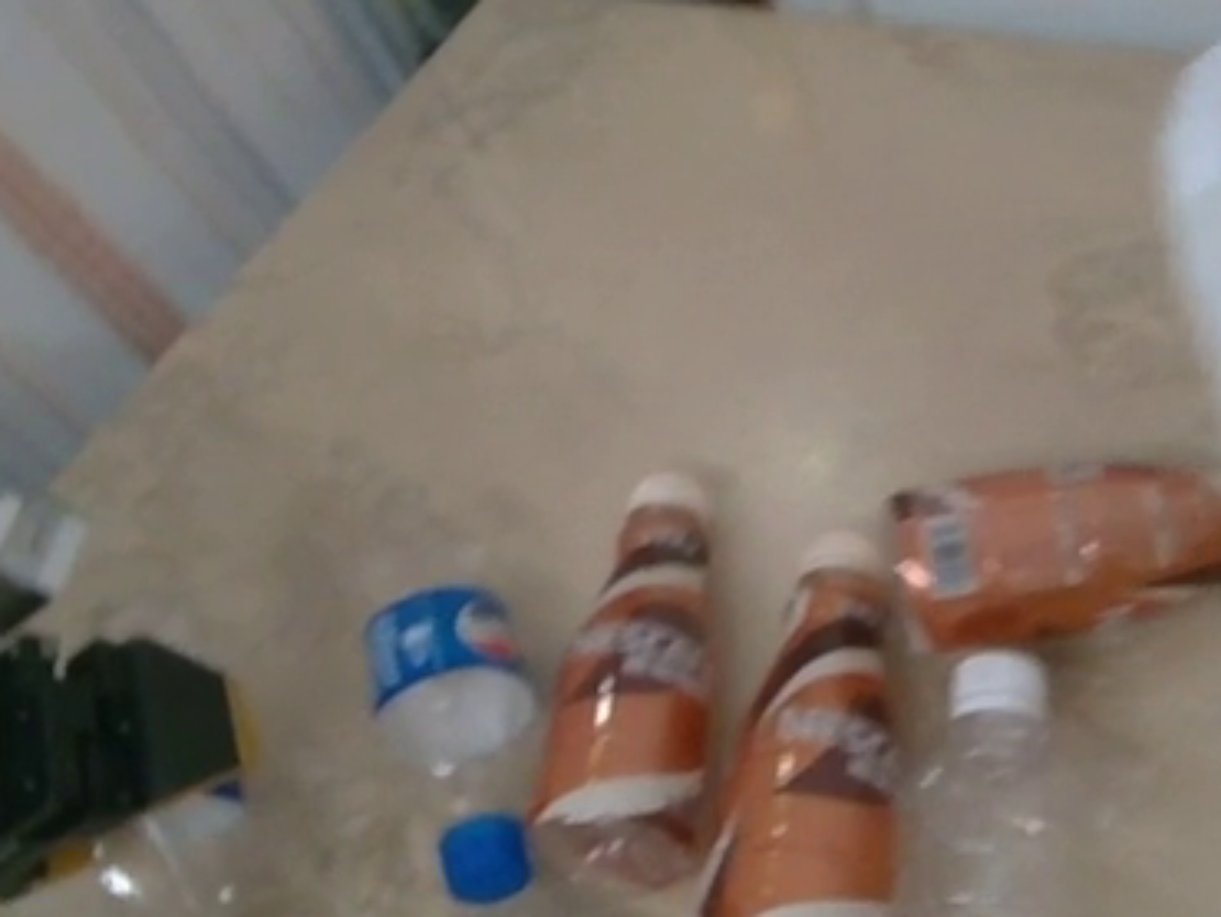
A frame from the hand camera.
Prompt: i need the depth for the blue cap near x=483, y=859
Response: 43.5 cm.

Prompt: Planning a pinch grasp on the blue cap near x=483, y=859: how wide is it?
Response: 3.0 cm.

